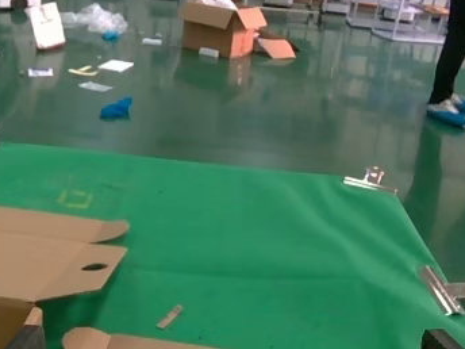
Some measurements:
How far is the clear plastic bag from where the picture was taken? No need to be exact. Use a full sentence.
The depth of the clear plastic bag is 503 centimeters.
